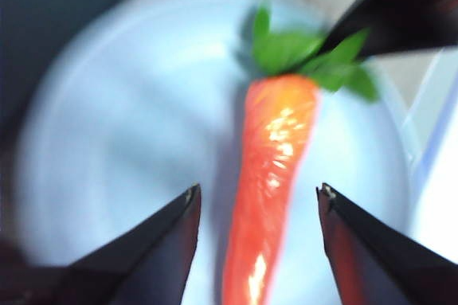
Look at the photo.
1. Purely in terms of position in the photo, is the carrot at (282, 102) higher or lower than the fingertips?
higher
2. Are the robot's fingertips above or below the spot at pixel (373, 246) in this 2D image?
above
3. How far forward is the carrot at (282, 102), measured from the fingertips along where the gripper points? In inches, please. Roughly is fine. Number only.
4
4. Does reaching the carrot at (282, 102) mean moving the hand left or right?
right
